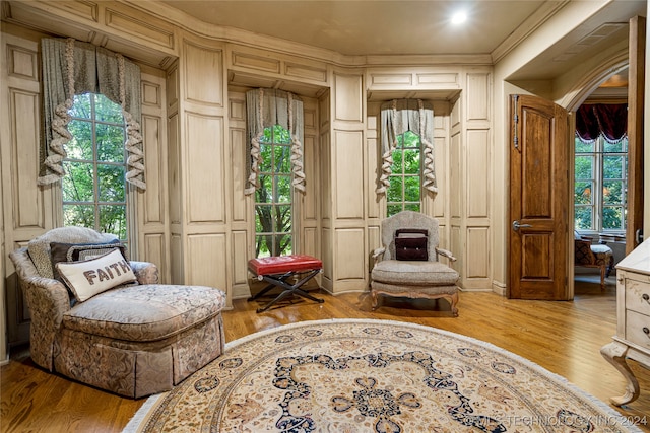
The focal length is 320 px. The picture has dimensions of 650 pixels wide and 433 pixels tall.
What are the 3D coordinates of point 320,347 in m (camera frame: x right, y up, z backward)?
(-0.04, -1.03, -2.50)

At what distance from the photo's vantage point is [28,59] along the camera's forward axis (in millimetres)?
2643

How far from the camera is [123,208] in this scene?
3.25 m

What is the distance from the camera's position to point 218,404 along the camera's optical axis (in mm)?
1783

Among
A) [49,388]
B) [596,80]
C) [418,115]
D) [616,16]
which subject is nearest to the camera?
[49,388]

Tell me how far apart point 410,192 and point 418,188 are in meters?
0.13

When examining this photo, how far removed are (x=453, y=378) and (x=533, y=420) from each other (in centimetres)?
47

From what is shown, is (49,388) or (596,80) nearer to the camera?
(49,388)

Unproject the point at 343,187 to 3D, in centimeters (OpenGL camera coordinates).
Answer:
(24, 38, -413)

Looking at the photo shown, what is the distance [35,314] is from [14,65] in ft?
6.58

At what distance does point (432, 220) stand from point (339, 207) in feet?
3.83

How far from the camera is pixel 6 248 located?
2.49m

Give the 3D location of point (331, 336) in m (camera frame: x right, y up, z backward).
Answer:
(0.06, -1.02, -2.72)

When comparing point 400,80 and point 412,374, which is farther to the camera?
point 400,80

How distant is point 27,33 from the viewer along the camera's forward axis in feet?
8.70

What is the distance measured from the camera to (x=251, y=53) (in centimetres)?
359

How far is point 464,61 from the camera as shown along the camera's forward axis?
4078 millimetres

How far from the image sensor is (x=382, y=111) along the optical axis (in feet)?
14.4

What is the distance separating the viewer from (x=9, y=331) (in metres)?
2.55

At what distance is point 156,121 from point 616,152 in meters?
7.22

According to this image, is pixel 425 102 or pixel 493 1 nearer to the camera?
pixel 493 1

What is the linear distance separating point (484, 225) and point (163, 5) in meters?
4.32

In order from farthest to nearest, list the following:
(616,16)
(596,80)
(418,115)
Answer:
(418,115) → (596,80) → (616,16)
